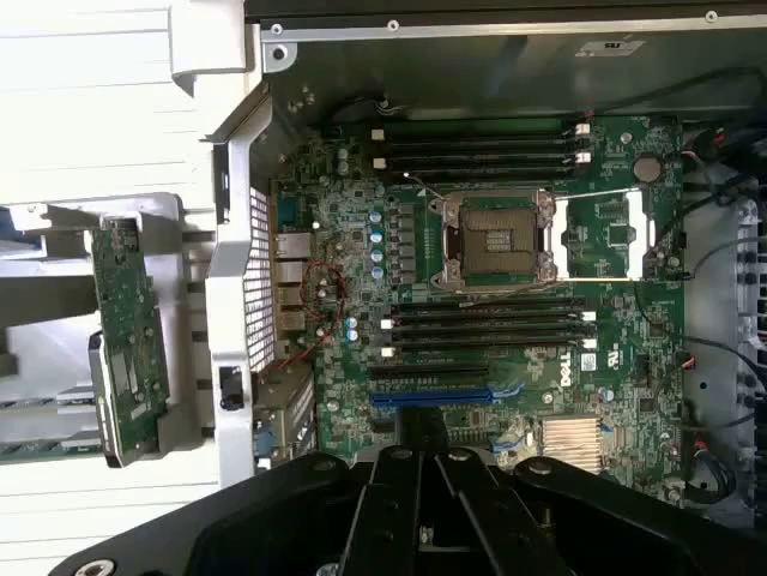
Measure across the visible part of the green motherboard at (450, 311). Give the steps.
Real span ~ 30.6 cm
Opposite edges: (280, 314), (684, 309)
Apparent span = sqrt((684 - 280)**2 + (314 - 309)**2) = 404 px
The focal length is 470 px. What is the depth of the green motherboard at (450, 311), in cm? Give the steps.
Distance from the camera = focal length * real span / apparent span = 470 * 30.6 / 404 = 35.6 cm
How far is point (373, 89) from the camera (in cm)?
29.3
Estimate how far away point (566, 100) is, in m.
0.319
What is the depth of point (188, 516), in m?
0.083
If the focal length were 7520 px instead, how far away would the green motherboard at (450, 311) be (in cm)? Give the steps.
Distance from the camera = focal length * real span / apparent span = 7520 * 30.6 / 404 = 569.6 cm
